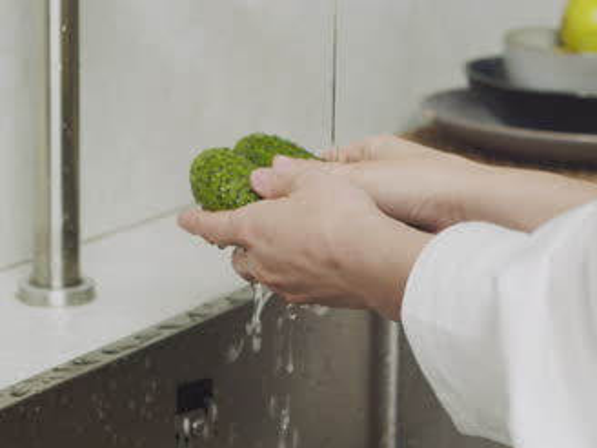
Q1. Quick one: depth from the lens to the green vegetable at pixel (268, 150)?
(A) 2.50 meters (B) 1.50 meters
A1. (B)

